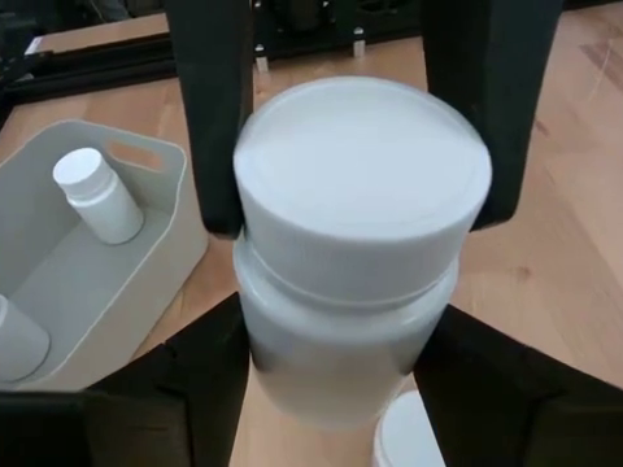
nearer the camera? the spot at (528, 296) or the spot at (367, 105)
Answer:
The spot at (367, 105) is nearer.
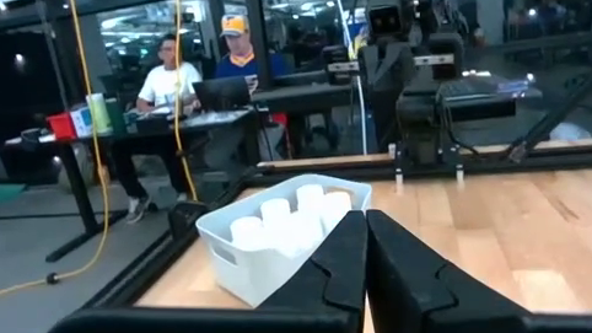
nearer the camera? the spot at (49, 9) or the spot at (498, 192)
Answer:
The spot at (498, 192) is nearer.
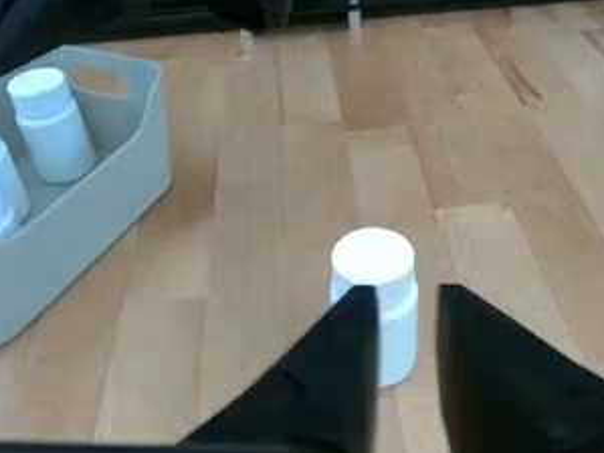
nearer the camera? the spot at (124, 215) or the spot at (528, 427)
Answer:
The spot at (528, 427) is nearer.
